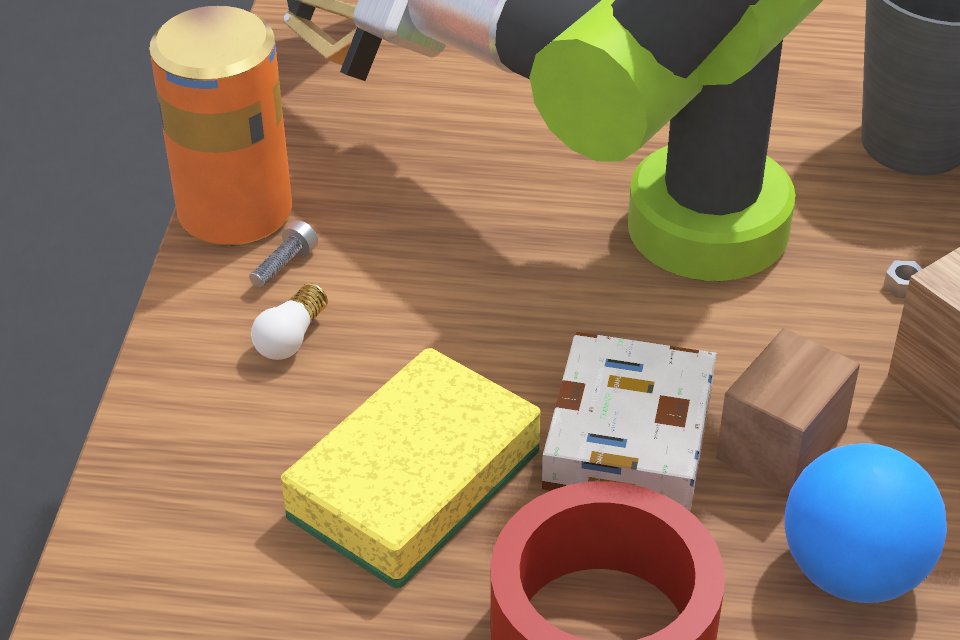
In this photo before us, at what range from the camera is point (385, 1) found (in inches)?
36.95

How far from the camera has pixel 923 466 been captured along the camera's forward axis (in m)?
0.839

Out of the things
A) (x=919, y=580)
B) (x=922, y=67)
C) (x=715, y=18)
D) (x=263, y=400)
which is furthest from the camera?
(x=922, y=67)

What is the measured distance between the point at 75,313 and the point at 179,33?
114.0cm

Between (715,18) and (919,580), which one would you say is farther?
(715,18)

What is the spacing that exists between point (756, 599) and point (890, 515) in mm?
82

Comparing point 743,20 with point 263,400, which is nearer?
point 743,20

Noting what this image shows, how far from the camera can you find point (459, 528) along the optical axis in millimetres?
809

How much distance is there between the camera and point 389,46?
1.103 metres

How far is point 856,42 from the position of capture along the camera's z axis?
43.46 inches

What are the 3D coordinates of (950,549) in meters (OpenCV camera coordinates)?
(0.222, 0.108, 0.802)

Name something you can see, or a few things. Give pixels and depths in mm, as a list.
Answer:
- ball (865, 523): 733 mm
- can (223, 124): 898 mm

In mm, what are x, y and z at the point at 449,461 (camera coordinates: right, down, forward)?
(-14, 67, 802)

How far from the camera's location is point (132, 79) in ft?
7.624

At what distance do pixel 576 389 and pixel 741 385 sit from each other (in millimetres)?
83

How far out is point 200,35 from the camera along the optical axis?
89.9 centimetres

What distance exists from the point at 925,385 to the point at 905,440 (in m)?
0.032

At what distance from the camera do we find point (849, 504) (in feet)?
2.417
